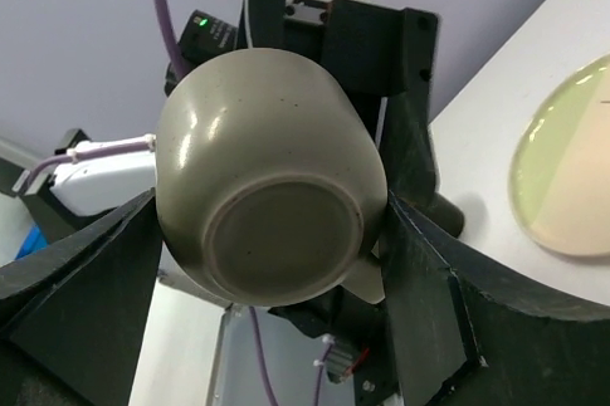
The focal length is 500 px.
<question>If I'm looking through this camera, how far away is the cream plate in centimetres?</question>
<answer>The depth is 43.9 centimetres.</answer>
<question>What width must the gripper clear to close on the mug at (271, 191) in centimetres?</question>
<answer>5.9 centimetres</answer>
